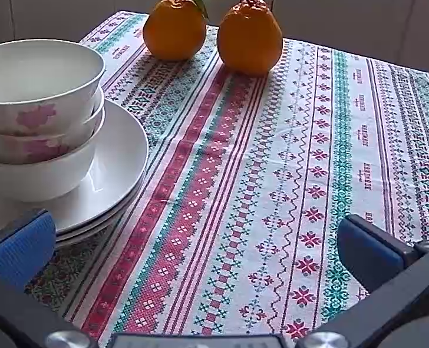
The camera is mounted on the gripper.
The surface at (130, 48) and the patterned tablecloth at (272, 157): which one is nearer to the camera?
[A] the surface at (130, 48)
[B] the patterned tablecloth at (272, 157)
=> B
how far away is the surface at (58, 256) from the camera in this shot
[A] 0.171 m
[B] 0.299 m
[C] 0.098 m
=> B
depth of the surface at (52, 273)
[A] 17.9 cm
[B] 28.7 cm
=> B
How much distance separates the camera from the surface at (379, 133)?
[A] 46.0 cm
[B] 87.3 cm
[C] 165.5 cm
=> A
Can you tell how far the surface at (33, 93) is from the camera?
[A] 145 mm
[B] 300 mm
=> B
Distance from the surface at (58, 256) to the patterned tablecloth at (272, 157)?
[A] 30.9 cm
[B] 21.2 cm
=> B
